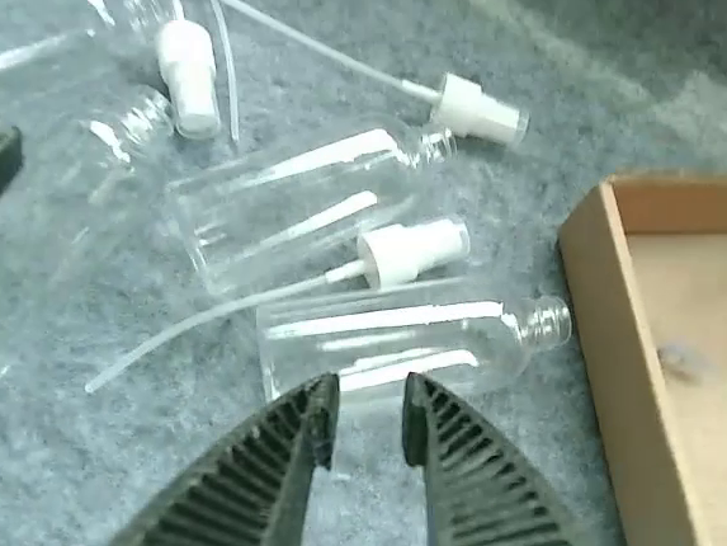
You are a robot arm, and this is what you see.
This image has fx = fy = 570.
Query: Would the spot at pixel column 156, row 89 be farther from the viewpoint than the spot at pixel column 533, row 516? True or false?
Result: True.
Query: How far off is the spot at pixel column 533, row 516 from the bottles @ column 386, row 334? Use cm. Number only.
Result: 13.5
Query: What distance is the bottles @ column 386, row 334 from the camera at? Use cm. Number only.
Result: 21.9
Query: How far off is the spot at pixel column 638, row 121 from the spot at pixel column 702, row 405? Use cm. Number only.
Result: 14.1
Query: Camera distance of the spot at pixel column 196, row 173? Use cm. Number only.
Result: 23.8
Query: Tell me the distance between the spot at pixel column 499, row 233 and the spot at pixel column 196, row 173. Use cm. Number only.
Result: 13.0
